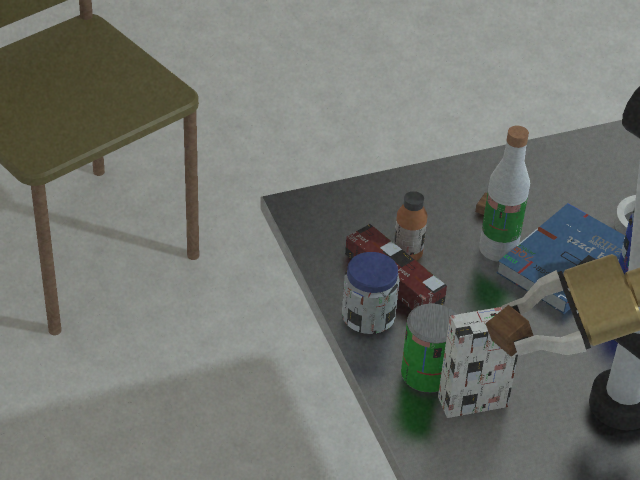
<question>Does pixel column 487, row 345 fall at a range of less than 500 centimetres from the camera?</question>
<answer>Yes.</answer>
<question>Report the depth value at pixel column 161, row 346.</question>
<answer>320 centimetres or so.</answer>
<question>Could you estimate how far the can at column 425, row 346 is from the camera?</question>
<answer>Roughly 198 centimetres from the viewpoint.</answer>
<question>Tell me the distance between the can at column 425, row 346 and the bottle at column 506, row 198.</question>
<answer>Estimated: 30 centimetres.</answer>
<question>Looking at this photo, what's the depth of the jar at column 370, row 293?</question>
<answer>Roughly 207 centimetres from the viewpoint.</answer>
<question>Could you work out the distance between the jar at column 370, row 293 and pixel column 421, row 109?</question>
<answer>I'd say 183 centimetres.</answer>
